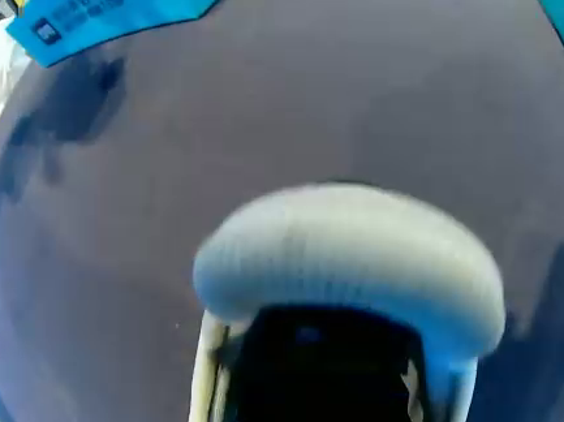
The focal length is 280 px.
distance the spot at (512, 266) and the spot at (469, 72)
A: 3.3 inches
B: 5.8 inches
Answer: B
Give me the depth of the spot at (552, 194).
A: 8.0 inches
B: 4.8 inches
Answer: B
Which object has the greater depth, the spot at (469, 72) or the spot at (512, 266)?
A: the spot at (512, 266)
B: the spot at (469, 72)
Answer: B
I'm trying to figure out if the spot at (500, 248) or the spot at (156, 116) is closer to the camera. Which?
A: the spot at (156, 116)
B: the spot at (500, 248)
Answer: B
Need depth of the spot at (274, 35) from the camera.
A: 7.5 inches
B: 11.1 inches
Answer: A
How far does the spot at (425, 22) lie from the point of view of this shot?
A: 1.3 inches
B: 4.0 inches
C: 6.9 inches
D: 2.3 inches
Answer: C
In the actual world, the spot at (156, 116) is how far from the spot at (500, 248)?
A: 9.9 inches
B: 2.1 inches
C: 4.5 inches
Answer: A
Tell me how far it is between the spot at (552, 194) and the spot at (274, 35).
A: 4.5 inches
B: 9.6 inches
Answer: B
